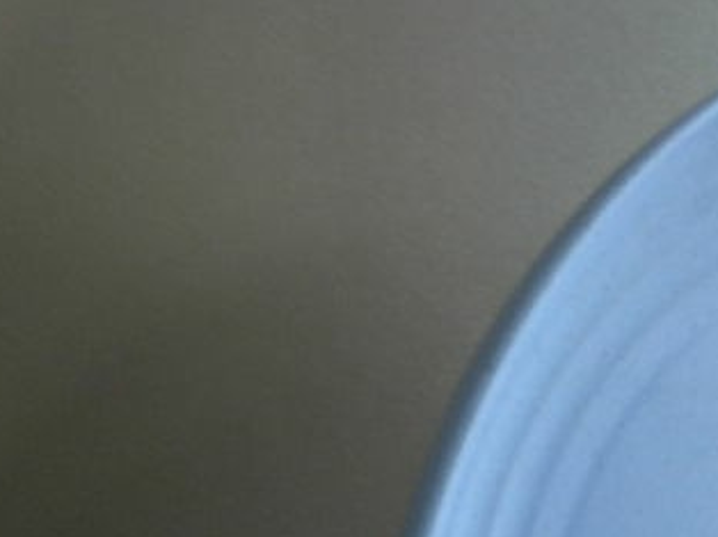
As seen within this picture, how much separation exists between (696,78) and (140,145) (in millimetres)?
148

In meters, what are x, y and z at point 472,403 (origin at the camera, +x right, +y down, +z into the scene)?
(0.015, 0.018, 0.144)

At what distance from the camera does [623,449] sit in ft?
0.60

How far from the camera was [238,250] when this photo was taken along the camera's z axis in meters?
0.23

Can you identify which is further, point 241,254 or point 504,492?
point 241,254

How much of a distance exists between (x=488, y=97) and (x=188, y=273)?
82 millimetres

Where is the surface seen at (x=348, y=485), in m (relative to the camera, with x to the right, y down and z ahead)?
(-0.002, 0.048, 0.240)

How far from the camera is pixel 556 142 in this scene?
0.850 feet

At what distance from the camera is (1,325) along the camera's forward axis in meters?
0.21

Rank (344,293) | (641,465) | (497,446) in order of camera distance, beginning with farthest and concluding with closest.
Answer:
1. (344,293)
2. (641,465)
3. (497,446)

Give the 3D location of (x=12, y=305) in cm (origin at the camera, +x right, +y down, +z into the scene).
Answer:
(-6.8, 0.7, 20.6)

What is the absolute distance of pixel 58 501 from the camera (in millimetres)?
214

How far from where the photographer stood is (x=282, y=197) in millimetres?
229

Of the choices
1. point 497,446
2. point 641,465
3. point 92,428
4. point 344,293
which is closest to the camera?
point 497,446

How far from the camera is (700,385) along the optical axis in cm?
18.8

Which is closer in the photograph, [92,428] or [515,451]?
[515,451]

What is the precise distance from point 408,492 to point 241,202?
78mm

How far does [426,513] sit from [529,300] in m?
0.03

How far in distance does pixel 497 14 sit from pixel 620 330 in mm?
101

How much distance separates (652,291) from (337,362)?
8.2 centimetres

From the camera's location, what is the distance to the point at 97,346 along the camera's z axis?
0.21 metres

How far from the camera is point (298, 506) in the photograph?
9.28 inches

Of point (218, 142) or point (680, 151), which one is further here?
point (218, 142)
